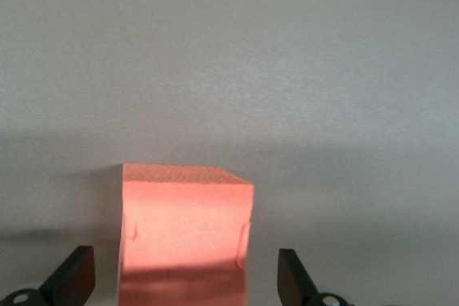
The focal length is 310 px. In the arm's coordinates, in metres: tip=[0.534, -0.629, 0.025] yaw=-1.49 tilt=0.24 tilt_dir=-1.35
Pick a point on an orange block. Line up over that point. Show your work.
Orange block: at (186, 219)
Spot straight below the gripper: (186, 266)
Offset right in the image ≈ -0.004 m
Offset up in the image ≈ 0.033 m
Image right, in the arm's axes = (cos(yaw), sin(yaw)) = (cos(-1.49), sin(-1.49)) = (0.081, -0.997)
Image up, in the arm's axes = (-sin(yaw), cos(yaw)) = (0.997, 0.081)
Move = offset right × image right + offset up × image up = -0.004 × (0.081, -0.997) + 0.033 × (0.997, 0.081) = (0.033, 0.007) m
Target = tip + move = (0.534, -0.629) + (0.033, 0.007) = (0.567, -0.622) m
Distance to move = √(0.033² + 0.007²) = 0.034 m
Lined up to begin with (within 0.02 m)? 0.034 ≥ 0.02, so no
